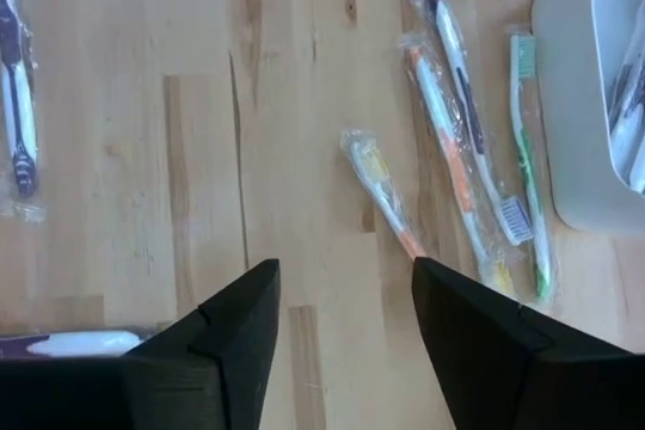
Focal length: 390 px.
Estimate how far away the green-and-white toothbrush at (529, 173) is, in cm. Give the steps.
Physical size ≈ 18.4 cm
Endpoints: (519, 33), (539, 299)
Apparent size = √((539 - 519)² + (299 - 33)²) = 267 px
Depth = focal length × physical size / apparent size = 390 × 18.4 / 267 = 26.9 cm
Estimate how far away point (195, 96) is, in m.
0.249
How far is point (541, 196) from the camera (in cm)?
27.2
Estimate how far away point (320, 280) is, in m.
0.253
